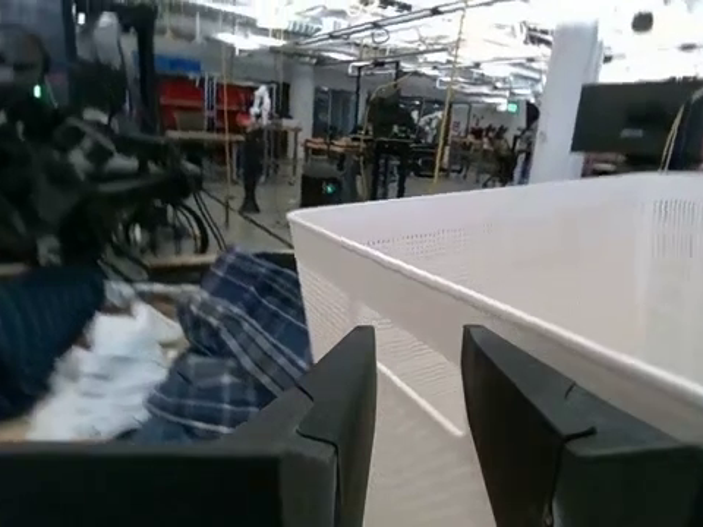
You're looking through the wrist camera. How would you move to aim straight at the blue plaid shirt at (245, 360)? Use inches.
left by 4 inches and down by 5 inches
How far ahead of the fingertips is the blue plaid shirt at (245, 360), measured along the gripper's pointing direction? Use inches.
approx. 8 inches
